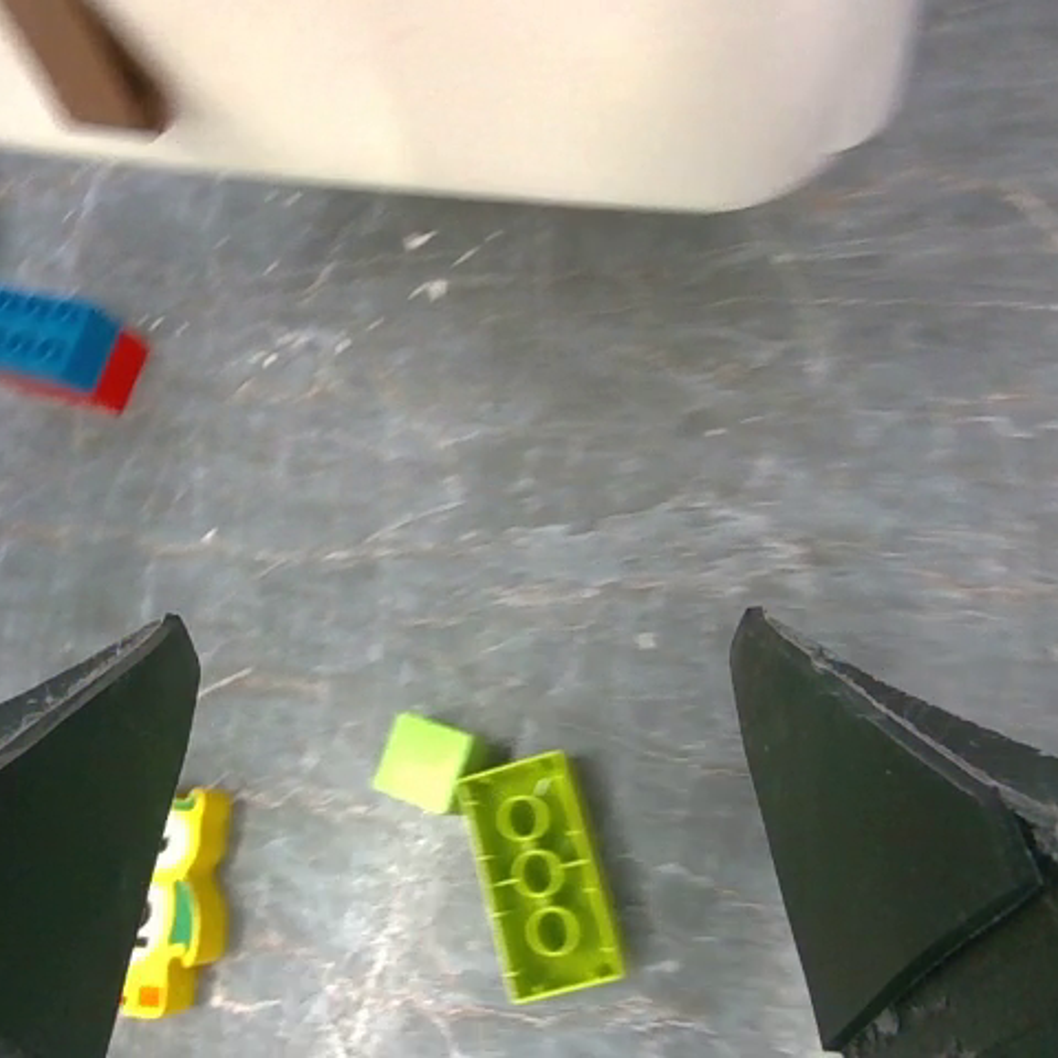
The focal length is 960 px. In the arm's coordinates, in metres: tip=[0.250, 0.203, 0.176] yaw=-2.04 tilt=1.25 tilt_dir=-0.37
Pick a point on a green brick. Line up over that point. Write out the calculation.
Green brick: at (519, 799)
Spot straight below the gripper: (614, 758)
Gap right in the image ≈ -0.026 m
Gap up in the image ≈ -0.013 m
Image right, in the arm's axes = (cos(yaw), sin(yaw)) = (cos(-2.04), sin(-2.04)) = (-0.452, -0.892)
Image up, in the arm's axes = (-sin(yaw), cos(yaw)) = (0.892, -0.452)
Move = gap right × image right + gap up × image up = -0.026 × (-0.452, -0.892) + (-0.013) × (0.892, -0.452) = (0.000, 0.029) m
Goal = tip + move = (0.250, 0.203) + (0.000, 0.029) = (0.250, 0.232) m
Length of the move = √(0.000² + 0.029²) = 0.029 m
Lined up before the move (within 0.02 m)? 0.029 ≥ 0.02, so no
